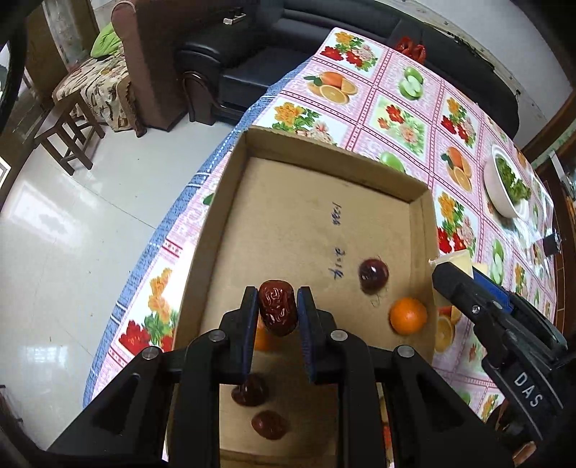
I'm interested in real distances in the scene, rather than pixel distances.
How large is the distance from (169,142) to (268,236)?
1.297 metres

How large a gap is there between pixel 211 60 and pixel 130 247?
999 mm

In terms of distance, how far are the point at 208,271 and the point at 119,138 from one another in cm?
160.3

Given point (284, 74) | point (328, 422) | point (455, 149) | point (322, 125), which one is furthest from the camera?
point (284, 74)

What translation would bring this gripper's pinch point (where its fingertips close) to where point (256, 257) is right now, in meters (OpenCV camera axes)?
(-0.017, -0.016, 0.056)

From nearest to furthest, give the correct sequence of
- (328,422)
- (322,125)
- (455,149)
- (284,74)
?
(328,422), (322,125), (455,149), (284,74)

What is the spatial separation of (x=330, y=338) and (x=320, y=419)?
143 millimetres

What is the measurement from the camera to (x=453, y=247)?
220 mm

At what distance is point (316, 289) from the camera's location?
0.184 meters

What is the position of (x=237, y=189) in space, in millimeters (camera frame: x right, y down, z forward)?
(-37, -44, 205)

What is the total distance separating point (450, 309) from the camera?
0.195 meters

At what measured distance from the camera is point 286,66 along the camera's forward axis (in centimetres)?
88.0

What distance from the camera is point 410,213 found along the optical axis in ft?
0.733

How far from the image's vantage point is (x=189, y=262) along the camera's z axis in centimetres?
18.0

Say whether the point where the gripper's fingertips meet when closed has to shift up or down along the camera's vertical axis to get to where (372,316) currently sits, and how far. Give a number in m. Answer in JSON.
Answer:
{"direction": "down", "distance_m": 0.038}

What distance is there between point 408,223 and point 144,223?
112.7 centimetres

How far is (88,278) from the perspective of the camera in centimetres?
85.8

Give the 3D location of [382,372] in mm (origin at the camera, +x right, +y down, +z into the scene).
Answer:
(39, 51, 64)

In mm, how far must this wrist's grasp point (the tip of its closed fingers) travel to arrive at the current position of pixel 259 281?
53

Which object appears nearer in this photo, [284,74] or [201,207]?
[201,207]

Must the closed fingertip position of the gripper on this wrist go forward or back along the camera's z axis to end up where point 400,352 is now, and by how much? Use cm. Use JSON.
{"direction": "back", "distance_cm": 6.6}

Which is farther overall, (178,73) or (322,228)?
(178,73)

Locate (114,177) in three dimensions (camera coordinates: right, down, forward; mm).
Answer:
(-994, -358, 1056)

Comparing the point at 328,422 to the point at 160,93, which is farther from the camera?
the point at 160,93

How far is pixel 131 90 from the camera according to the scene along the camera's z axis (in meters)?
0.843

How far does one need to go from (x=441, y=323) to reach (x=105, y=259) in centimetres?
130.3

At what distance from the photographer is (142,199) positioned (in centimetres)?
102.8
